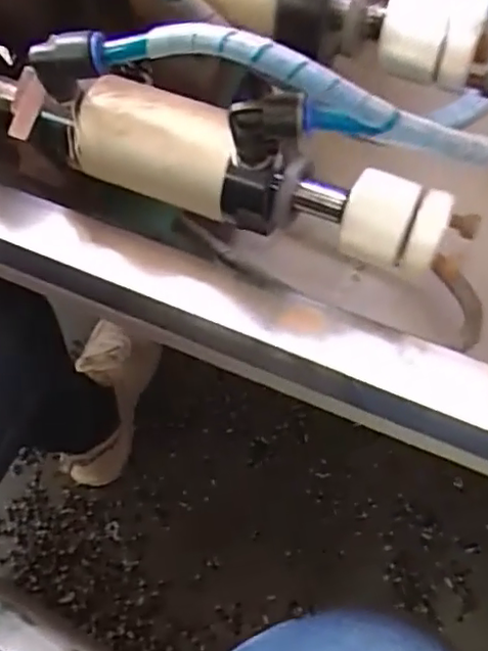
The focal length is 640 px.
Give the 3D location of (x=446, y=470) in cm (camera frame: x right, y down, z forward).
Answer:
(27.5, 19.8, 85.0)

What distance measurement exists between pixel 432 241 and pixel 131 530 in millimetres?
754

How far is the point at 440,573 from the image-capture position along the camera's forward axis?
80.0 cm

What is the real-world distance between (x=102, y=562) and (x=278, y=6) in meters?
0.776

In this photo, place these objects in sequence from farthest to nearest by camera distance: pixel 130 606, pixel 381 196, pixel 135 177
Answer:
pixel 130 606, pixel 135 177, pixel 381 196

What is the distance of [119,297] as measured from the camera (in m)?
0.259

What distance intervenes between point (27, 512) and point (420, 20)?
2.781 feet

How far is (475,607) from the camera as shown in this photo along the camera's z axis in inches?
30.52

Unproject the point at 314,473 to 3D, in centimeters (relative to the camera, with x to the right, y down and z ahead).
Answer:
(9.8, 20.8, 87.4)

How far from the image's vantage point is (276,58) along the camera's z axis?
17.4cm

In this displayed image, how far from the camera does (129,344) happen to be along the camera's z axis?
885mm

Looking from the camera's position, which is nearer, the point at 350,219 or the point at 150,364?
the point at 350,219

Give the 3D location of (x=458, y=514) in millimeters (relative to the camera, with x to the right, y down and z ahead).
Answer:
(288, 255, 836)

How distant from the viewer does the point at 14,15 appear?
0.829 ft

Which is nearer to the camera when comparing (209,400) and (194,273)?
(194,273)

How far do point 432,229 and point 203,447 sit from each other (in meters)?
0.751

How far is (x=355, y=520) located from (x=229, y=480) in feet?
0.592

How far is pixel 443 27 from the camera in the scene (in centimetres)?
20.5

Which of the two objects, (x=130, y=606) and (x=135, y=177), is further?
(x=130, y=606)

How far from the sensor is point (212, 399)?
3.069 feet

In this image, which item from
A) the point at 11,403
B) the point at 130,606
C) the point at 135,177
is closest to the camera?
the point at 135,177

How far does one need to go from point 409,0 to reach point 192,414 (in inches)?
30.35

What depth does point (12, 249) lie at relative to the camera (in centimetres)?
26.7
